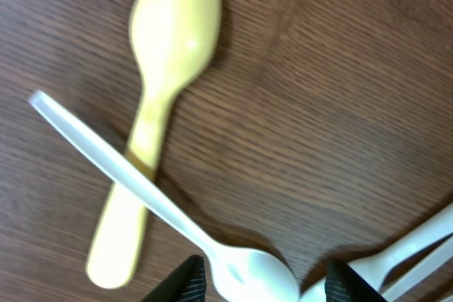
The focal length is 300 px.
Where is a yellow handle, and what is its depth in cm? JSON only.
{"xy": [115, 246], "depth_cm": 14.3}
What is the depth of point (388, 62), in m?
0.142
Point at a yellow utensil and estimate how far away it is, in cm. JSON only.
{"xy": [173, 27], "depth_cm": 11.6}
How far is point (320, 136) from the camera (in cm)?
14.8
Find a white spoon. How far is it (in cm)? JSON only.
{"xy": [254, 281], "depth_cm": 15.4}
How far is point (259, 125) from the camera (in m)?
0.143
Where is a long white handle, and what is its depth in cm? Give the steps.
Location: (101, 154)
Edge pixels: (34, 95), (213, 251)
Size in the image = √((213 - 34)² + (251 - 95)²) = 237 px
Actual size ≈ 10.2 cm
Distance from the camera = focal length · actual size / size in the image = 300 · 10.2 / 237 = 12.9 cm
